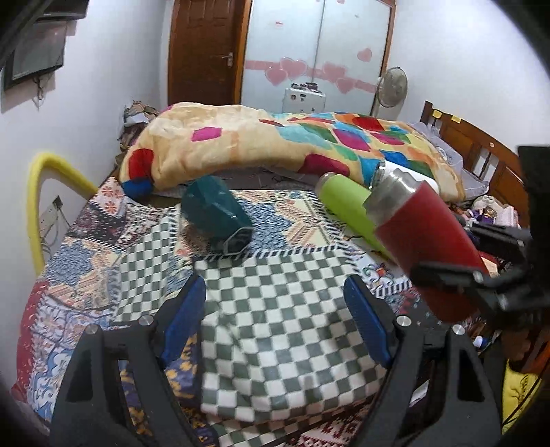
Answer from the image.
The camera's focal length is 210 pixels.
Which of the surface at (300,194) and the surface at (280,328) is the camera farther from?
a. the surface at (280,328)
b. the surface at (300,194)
b. the surface at (300,194)
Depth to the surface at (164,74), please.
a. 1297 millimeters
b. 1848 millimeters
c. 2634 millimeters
b. 1848 millimeters
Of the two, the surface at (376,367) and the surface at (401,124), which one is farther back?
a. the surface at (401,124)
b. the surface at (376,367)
a. the surface at (401,124)
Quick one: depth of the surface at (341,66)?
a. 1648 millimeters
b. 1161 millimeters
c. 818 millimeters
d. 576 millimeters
a. 1648 millimeters
